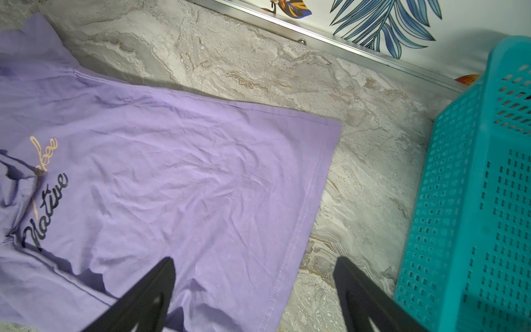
The teal plastic basket near x=463, y=239 is the target. Which way does the lavender fabric near x=142, y=174 have to move in the image to reach it, right or left? Answer: right
Looking at the lavender fabric near x=142, y=174, would the teal plastic basket near x=463, y=239 have to come closer to the camera or go farther from it to end up there? Answer: farther
With respect to the image's vertical axis, is the teal plastic basket near x=463, y=239 displaced down or up from the lavender fabric near x=142, y=174? Answer: down
